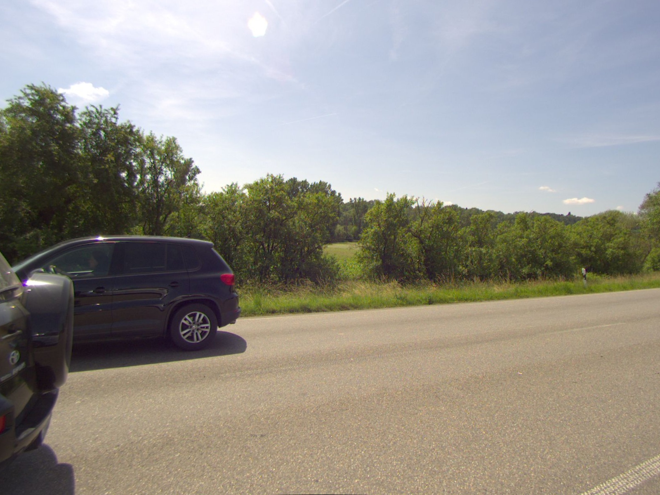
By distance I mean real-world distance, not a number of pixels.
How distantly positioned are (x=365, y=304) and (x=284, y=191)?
993 centimetres

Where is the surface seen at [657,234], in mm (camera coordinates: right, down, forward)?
(42110, -1654, 52912)

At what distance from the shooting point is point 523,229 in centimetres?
2843

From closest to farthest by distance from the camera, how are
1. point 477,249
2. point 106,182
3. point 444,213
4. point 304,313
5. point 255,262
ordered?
1. point 255,262
2. point 304,313
3. point 106,182
4. point 444,213
5. point 477,249

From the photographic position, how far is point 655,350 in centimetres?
635

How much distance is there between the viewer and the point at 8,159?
12.8 metres

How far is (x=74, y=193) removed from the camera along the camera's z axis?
16732 mm

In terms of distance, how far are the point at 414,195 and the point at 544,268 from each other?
12415 millimetres

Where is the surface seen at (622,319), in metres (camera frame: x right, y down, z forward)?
(6.61, 1.58, 9.28)

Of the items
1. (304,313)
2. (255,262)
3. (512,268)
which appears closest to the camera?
(255,262)

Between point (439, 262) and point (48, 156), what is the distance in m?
19.4

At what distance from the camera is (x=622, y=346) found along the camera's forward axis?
21.6ft

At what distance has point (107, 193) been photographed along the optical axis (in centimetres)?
1461

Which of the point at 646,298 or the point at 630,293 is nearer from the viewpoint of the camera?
the point at 646,298

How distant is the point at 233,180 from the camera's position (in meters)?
20.6

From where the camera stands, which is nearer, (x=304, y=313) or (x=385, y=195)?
(x=304, y=313)

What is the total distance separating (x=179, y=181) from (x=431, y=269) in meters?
14.5

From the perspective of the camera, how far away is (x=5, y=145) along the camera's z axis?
12987 mm

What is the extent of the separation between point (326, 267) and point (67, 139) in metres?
12.1

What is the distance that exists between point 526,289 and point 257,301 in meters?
12.6

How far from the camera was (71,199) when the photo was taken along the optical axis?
1714 cm

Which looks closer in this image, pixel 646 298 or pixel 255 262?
pixel 255 262

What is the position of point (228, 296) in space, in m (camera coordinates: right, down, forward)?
(-1.56, 0.72, 6.24)
